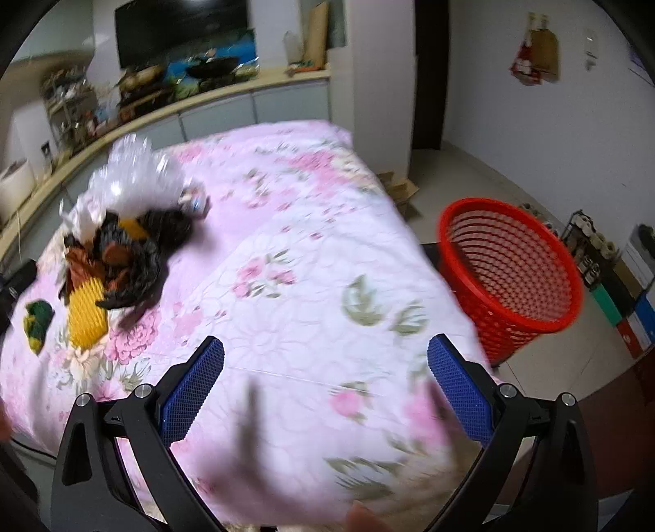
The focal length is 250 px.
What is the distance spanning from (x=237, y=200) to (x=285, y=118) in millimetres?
1052

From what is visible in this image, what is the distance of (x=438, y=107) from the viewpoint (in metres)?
1.832

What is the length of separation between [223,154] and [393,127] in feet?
2.991

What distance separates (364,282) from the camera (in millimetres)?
182

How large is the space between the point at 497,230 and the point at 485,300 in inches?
7.32

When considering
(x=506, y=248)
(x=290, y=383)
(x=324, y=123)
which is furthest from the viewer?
(x=324, y=123)

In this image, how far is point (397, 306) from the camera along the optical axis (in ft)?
0.545

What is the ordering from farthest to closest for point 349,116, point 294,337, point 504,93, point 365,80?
1. point 504,93
2. point 349,116
3. point 365,80
4. point 294,337

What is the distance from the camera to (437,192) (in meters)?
1.539

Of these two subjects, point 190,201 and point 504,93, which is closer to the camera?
point 190,201

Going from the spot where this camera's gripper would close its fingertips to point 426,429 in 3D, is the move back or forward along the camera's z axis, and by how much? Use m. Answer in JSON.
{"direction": "back", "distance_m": 0.019}

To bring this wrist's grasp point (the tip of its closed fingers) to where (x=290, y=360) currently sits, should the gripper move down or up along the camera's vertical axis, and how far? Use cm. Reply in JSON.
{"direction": "down", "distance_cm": 1.9}

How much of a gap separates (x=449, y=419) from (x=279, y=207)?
0.242 m

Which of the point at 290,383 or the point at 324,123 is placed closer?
the point at 290,383

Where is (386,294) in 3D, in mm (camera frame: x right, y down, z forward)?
(42, 18, 174)

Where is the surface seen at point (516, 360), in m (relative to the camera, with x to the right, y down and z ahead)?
(0.751, 0.362, 0.732)

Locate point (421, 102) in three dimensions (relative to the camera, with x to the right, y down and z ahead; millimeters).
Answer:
(849, -1479, 1767)

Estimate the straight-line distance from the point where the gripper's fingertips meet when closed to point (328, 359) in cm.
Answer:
2.4

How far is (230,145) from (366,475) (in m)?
0.529

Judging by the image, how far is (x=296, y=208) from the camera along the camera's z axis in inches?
9.96

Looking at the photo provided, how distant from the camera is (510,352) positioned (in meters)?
0.227

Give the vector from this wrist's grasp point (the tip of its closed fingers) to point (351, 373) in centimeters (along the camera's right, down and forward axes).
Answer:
(1.4, 2.5, 0.9)

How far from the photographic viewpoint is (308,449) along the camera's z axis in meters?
0.108

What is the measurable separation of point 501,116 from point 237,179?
6.960 ft

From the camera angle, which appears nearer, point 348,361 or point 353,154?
point 348,361

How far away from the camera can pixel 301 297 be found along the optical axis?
0.581 feet

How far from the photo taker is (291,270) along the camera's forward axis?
195mm
